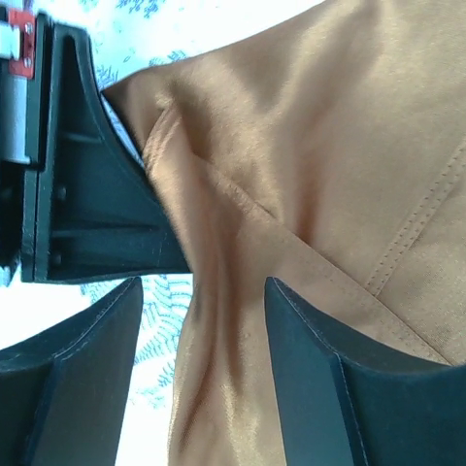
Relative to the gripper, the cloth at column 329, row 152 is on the right.
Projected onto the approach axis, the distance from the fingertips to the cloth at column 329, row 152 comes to 62 mm.
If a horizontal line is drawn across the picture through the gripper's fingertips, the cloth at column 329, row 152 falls above it.
